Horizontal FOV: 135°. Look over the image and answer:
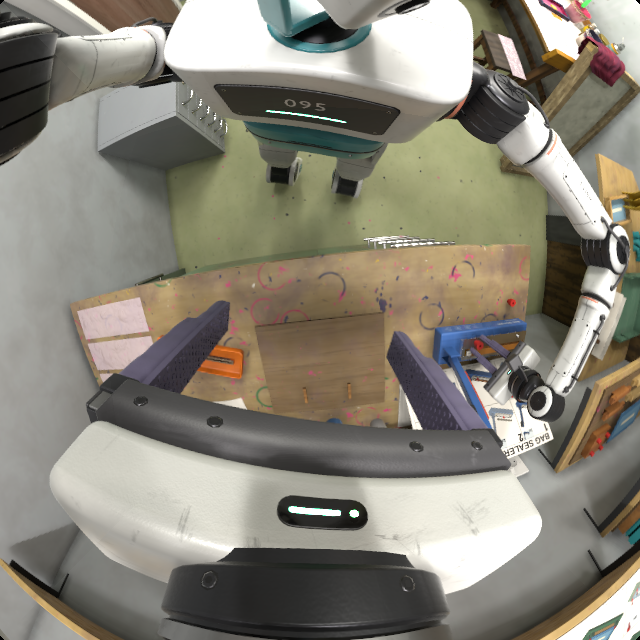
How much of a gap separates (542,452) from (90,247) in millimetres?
1748

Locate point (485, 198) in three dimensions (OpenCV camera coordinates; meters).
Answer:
(1.044, -0.766, 1.367)

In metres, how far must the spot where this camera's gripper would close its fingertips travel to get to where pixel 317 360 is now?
0.489

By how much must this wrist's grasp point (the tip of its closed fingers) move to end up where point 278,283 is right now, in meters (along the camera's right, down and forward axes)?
(-0.090, -0.094, 0.419)

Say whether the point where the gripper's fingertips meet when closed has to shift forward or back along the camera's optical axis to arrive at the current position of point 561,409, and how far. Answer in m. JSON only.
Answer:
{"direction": "forward", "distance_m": 0.111}

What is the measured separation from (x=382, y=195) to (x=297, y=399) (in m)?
1.196

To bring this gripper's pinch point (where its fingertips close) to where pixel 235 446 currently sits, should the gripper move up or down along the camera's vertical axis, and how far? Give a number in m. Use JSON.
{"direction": "down", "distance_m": 0.023}

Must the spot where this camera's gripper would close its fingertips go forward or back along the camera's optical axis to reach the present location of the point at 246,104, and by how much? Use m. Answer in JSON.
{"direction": "forward", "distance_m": 0.037}

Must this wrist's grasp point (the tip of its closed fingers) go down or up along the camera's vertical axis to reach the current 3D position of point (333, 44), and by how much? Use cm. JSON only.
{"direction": "up", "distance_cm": 26.0}

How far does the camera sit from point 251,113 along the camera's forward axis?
274mm

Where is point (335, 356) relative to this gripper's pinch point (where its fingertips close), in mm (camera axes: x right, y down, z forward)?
(47, 85, 477)

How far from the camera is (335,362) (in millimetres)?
690

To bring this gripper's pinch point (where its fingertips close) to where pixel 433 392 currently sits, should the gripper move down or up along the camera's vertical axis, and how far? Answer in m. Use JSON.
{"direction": "down", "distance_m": 0.030}

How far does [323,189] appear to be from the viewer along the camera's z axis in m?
1.364

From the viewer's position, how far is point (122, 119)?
0.659m

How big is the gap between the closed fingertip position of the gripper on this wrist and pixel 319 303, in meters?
0.440

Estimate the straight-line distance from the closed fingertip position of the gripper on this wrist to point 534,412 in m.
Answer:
0.426

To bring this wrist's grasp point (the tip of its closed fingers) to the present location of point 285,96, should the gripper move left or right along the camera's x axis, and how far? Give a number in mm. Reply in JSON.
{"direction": "left", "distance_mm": 30}

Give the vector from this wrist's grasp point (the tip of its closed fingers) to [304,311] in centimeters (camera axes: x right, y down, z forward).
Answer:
(-3.0, -2.9, 44.4)

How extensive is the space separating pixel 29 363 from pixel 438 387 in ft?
3.127
